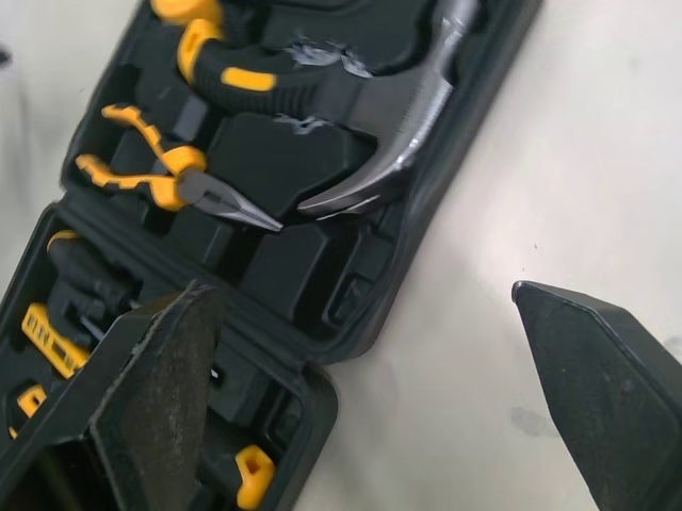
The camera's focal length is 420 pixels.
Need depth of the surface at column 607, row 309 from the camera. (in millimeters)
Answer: 72 mm
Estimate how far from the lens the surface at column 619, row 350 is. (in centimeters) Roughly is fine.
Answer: 6 cm
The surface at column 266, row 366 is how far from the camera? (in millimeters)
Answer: 181 mm
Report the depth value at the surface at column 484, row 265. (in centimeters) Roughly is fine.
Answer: 17 cm
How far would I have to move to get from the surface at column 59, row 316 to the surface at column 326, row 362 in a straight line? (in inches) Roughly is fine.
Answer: 7 in
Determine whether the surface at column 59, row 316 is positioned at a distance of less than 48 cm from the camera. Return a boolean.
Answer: true
